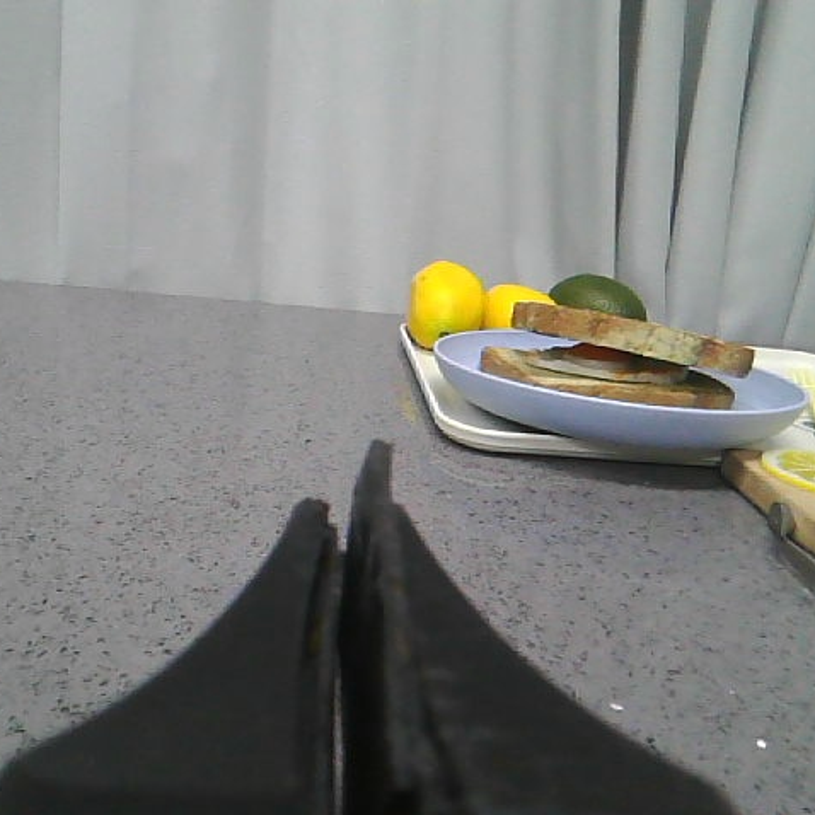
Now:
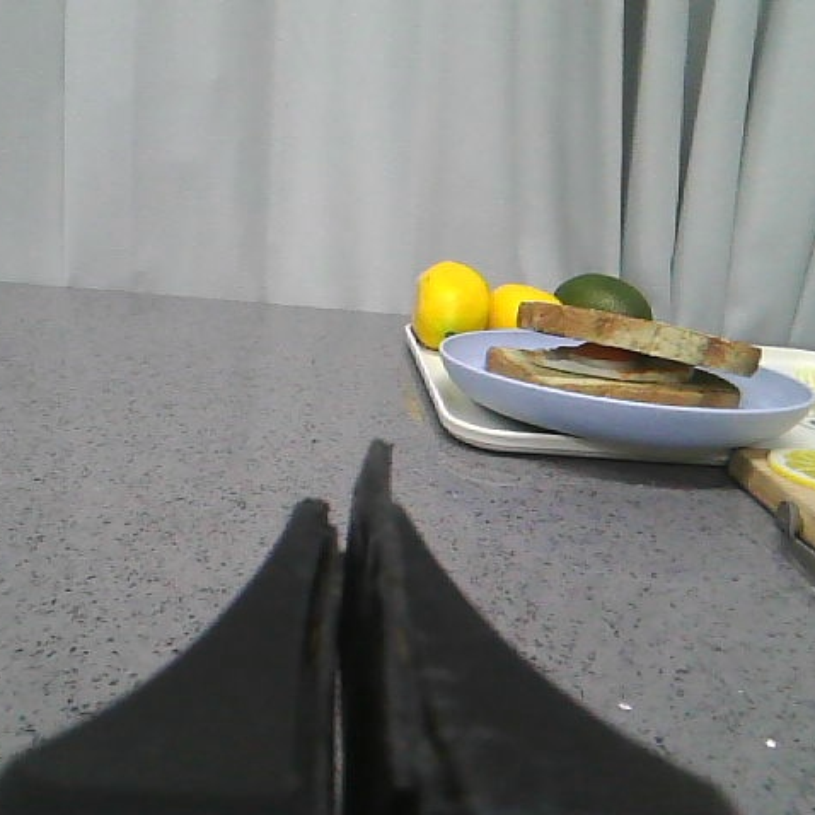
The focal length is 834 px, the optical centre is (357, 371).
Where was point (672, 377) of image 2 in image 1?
[666, 378]
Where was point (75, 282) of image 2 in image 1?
[70, 280]
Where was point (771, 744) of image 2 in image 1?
[762, 744]
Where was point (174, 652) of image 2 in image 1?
[166, 652]
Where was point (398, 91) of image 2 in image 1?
[393, 90]
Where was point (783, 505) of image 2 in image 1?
[775, 506]
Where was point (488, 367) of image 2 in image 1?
[482, 367]
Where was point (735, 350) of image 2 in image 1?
[729, 351]
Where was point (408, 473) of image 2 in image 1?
[402, 473]
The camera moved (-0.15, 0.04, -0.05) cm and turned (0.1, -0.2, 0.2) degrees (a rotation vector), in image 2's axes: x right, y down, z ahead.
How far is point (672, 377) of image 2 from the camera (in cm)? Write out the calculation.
Same point in image 1: (666, 378)
Lens distortion: small
Corrected for the turn = (666, 378) rotated by (-0.1, 0.2, -0.2) degrees = (669, 378)
Disparity in x = 669 − 672 = -3 px, too small to triangulate
Depth ≈ 50.4 cm
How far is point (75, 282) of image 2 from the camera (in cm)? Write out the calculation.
Same point in image 1: (70, 280)
Lens distortion: small
Corrected for the turn = (70, 280) rotated by (-0.1, 0.2, -0.2) degrees = (73, 283)
Disparity in x = 73 − 75 = -2 px, too small to triangulate
Depth ≈ 77.7 cm
